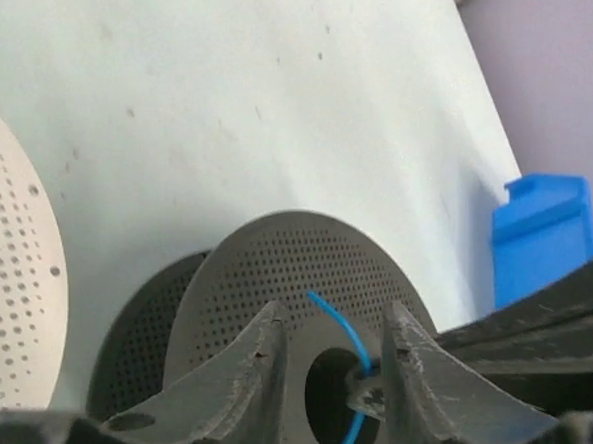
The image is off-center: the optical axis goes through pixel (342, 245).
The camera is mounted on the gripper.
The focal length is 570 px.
**What is the position of the grey spool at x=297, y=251 relative to the gripper's fingertip point, as x, y, z in mm with camera axes x right, y up, z backward?**
-21, 16, -134

